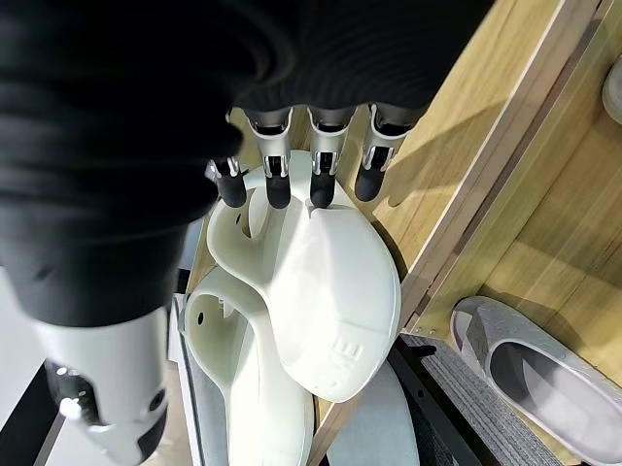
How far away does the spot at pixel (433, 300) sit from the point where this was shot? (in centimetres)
About 42.8 cm.
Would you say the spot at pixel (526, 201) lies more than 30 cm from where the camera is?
Yes
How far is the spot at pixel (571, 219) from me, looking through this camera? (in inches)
Roughly 13.6 in from the viewpoint.
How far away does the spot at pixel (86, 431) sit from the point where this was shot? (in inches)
2.9 in.
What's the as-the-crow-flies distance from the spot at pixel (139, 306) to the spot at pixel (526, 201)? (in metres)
approx 0.432 m
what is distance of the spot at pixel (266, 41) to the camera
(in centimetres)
It's roughly 5.1 cm from the lens.
